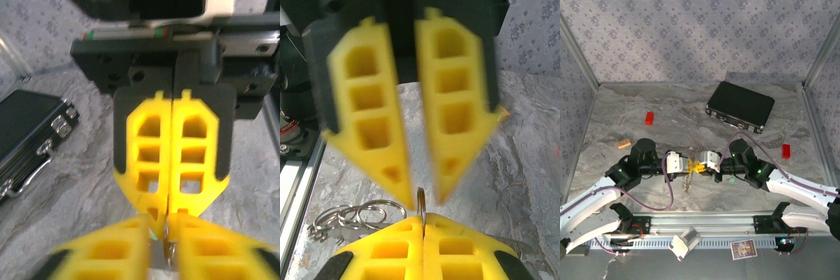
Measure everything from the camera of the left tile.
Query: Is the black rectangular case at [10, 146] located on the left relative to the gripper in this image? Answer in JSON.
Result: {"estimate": true}
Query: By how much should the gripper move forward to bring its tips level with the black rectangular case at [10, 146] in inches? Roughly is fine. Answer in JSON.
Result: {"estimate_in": 11}
